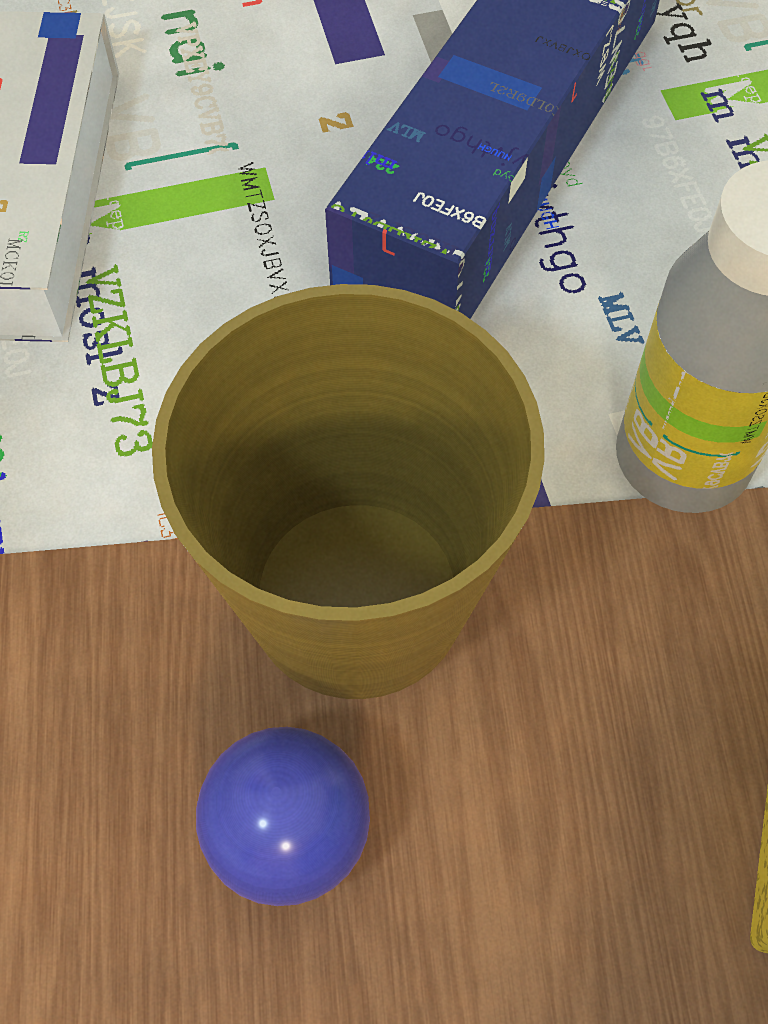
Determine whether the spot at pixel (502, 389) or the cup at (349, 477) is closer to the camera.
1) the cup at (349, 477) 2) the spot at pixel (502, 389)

2

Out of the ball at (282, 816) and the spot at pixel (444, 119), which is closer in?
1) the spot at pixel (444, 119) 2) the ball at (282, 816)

2

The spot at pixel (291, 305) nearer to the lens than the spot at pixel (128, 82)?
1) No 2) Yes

2

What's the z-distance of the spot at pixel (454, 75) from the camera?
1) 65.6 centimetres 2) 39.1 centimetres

2

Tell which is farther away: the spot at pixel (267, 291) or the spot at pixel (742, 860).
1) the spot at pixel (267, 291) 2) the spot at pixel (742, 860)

1

